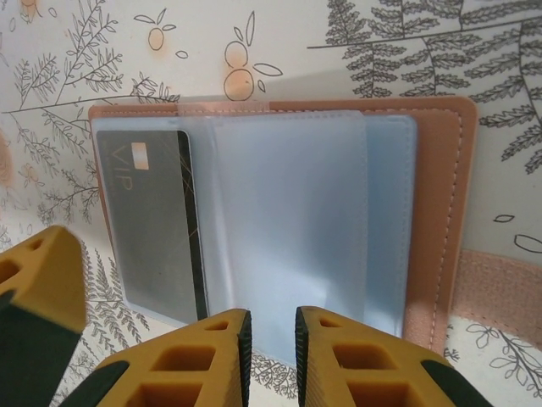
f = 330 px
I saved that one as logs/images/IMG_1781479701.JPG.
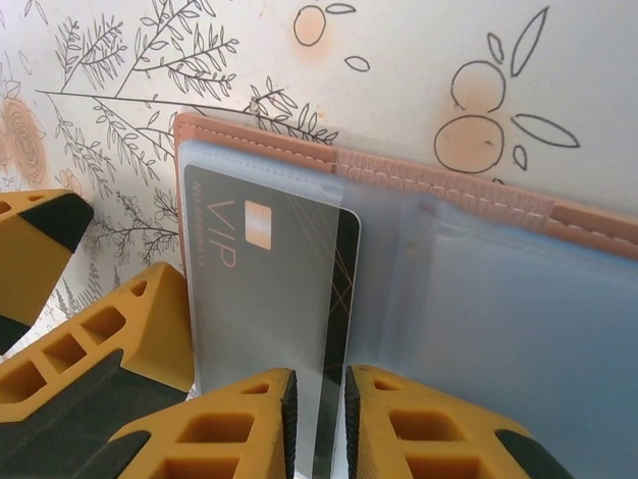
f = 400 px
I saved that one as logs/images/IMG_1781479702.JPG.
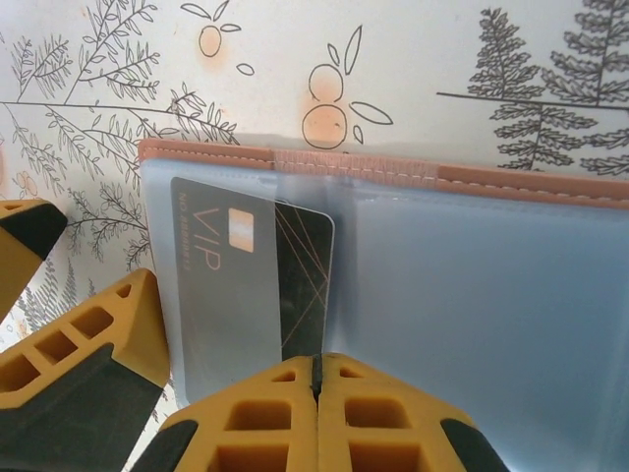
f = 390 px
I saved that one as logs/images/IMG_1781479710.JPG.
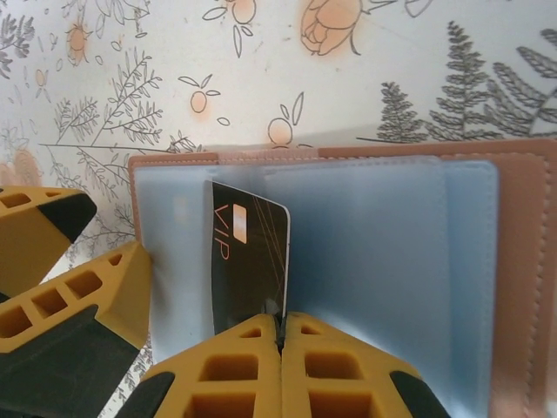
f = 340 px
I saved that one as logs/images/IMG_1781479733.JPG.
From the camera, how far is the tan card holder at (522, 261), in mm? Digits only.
80
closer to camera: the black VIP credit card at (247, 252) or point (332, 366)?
point (332, 366)
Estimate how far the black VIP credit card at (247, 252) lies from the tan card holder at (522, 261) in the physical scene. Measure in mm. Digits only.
74
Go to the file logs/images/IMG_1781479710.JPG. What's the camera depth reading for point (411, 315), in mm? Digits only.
91
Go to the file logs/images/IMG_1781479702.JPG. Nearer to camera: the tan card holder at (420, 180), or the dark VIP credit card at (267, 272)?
tan card holder
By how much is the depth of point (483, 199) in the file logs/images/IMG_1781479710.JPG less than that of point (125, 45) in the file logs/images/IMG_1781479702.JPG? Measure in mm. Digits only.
47
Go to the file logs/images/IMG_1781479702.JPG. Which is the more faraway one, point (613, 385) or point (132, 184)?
point (132, 184)
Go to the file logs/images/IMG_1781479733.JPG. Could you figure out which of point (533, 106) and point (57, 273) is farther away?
point (57, 273)
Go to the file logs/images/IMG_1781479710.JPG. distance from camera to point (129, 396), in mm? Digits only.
124
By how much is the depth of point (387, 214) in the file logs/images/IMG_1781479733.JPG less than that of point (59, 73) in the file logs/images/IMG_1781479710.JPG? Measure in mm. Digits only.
56
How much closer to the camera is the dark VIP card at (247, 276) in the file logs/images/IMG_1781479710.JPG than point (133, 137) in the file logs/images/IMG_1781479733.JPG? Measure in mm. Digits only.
47
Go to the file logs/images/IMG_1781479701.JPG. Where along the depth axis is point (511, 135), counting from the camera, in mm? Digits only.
82
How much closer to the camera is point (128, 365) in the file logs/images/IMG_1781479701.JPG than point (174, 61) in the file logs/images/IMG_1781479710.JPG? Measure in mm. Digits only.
53
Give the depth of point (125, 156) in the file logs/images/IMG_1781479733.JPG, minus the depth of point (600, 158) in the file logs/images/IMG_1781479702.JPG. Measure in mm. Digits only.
102
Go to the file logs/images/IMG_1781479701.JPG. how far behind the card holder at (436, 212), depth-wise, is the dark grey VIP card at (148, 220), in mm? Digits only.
54
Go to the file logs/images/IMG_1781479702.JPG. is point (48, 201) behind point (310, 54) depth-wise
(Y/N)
Y.
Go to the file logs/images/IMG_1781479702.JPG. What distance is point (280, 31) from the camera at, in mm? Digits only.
91
